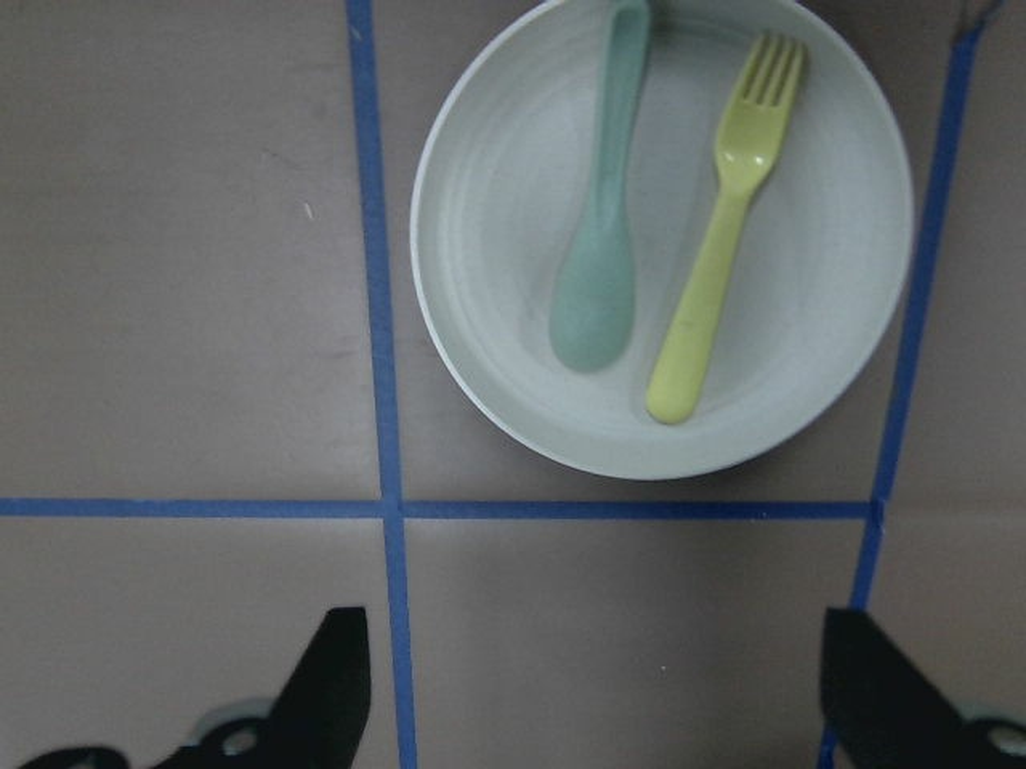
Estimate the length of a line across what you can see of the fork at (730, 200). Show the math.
True span ≈ 16.2 cm
Edges: (664, 421), (780, 36)
Span in the image = √((780 − 664)² + (421 − 36)²) = 402 px
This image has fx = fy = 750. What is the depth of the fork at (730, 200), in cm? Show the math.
Depth = focal length × true span / span in the image = 750 × 16.2 / 402 = 30.2 cm
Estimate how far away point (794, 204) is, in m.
0.319
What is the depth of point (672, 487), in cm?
36.8
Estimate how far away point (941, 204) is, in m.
0.320
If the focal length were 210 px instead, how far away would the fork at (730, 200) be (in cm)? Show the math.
Depth = focal length × true span / span in the image = 210 × 16.2 / 402 = 8.5 cm
